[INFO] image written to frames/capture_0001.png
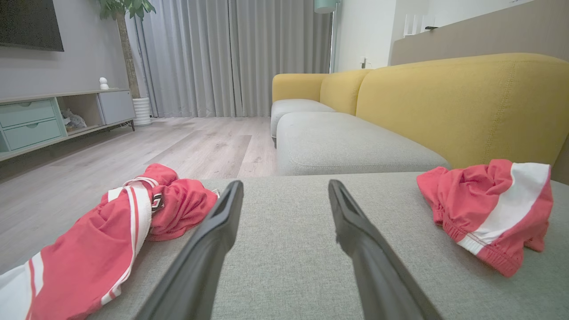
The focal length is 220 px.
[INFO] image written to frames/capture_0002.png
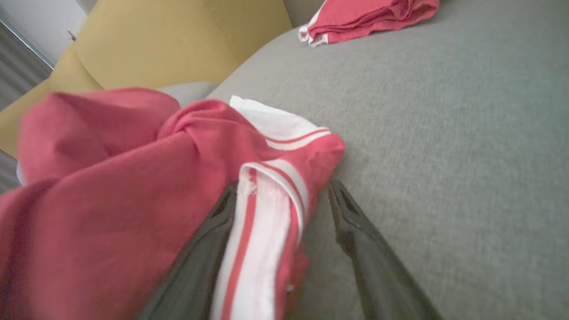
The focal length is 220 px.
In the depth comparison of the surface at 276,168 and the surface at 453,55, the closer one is the surface at 276,168.
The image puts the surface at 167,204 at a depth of 0.09 meters.
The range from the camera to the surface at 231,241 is 0.08 meters.
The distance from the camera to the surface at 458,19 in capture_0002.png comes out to 0.21 meters.
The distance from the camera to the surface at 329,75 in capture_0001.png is 2.45 meters.
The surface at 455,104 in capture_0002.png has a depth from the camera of 0.14 meters.
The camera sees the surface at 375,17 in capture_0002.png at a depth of 0.24 meters.
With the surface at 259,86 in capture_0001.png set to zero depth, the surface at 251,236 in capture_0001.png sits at -3.24 meters.
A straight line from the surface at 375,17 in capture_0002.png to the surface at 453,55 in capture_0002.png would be 0.11 meters long.
